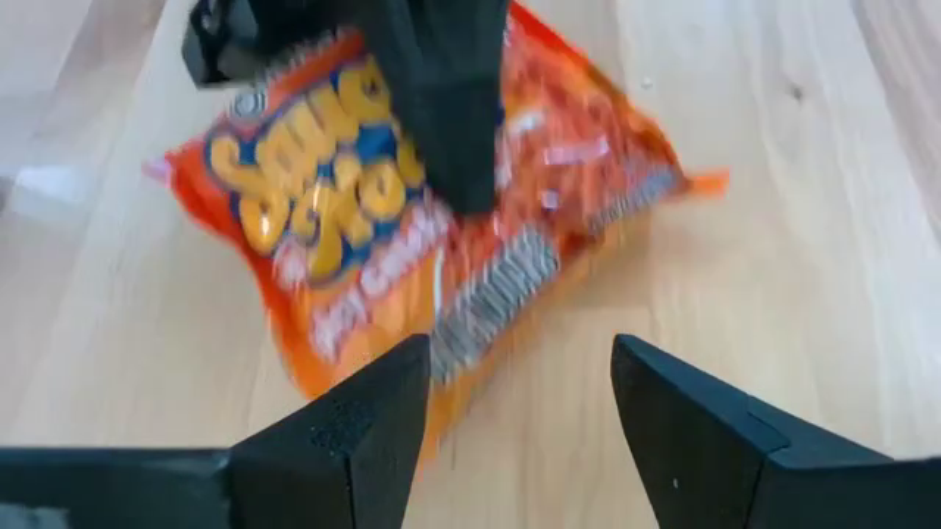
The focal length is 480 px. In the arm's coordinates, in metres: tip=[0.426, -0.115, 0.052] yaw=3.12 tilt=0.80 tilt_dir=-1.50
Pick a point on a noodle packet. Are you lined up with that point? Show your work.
Noodle packet: at (299, 177)
Spot straight below the gripper: (521, 395)
Gap right in the picture ≈ -0.054 m
Gap up in the picture ≈ 0.043 m
Picture right, in the arm's axes = (cos(yaw), sin(yaw)) = (cos(3.12), sin(3.12)) = (-1.000, 0.022)
Picture up, in the arm's axes = (-sin(yaw), cos(yaw)) = (-0.022, -1.000)
Move = gap right × picture right + gap up × picture up = -0.054 × (-1.000, 0.022) + 0.043 × (-0.022, -1.000) = (0.053, -0.044) m
Goal = tip + move = (0.426, -0.115) + (0.053, -0.044) = (0.479, -0.159) m
Length of the move = √(0.053² + (-0.044)²) = 0.069 m
Lined up (within 0.02 m)? 0.069 ≥ 0.02, so no
